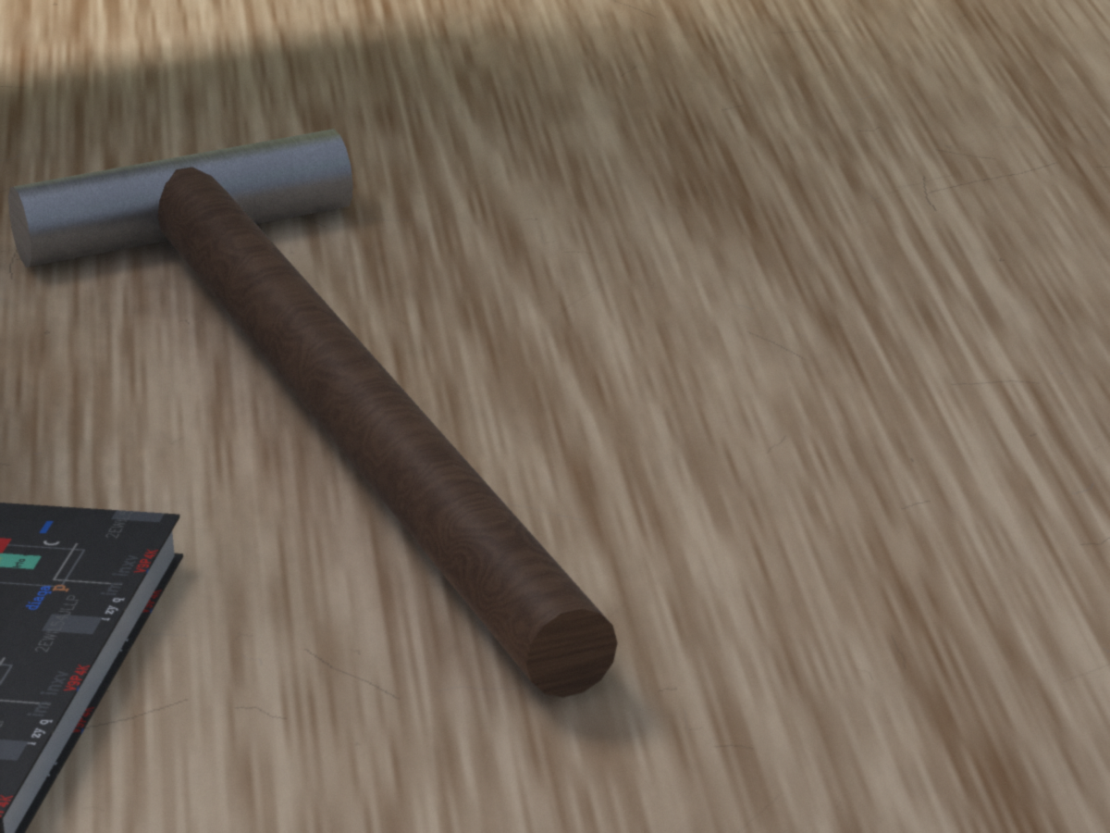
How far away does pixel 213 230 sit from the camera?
1084 mm

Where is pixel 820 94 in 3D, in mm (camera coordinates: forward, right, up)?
(1238, 96, 116)

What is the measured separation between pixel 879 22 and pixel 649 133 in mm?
138

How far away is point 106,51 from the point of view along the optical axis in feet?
4.258

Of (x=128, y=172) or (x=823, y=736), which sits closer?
(x=823, y=736)

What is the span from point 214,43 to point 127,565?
43.0 cm

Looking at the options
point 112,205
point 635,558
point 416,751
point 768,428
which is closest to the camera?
point 416,751

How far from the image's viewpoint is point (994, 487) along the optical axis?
3.173ft

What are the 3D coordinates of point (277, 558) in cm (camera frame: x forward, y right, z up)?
(94.2, -7.6, -3.9)

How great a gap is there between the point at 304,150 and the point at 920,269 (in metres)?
0.207

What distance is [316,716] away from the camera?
0.867m

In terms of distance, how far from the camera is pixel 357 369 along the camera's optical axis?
98.8cm

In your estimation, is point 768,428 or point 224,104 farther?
point 224,104

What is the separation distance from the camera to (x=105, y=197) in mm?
1114

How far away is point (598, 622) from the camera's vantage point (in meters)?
0.865

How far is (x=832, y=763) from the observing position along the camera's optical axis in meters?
0.842

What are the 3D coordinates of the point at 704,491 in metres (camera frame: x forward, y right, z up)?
(0.970, 0.042, -0.021)

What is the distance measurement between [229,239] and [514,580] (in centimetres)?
23.8

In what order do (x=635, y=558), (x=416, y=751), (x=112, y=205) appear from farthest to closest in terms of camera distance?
(x=112, y=205) > (x=635, y=558) > (x=416, y=751)

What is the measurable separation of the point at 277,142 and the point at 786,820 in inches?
15.76

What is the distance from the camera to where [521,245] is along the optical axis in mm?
1126

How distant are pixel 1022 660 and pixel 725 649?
76 millimetres

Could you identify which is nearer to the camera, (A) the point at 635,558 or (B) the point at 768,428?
(A) the point at 635,558
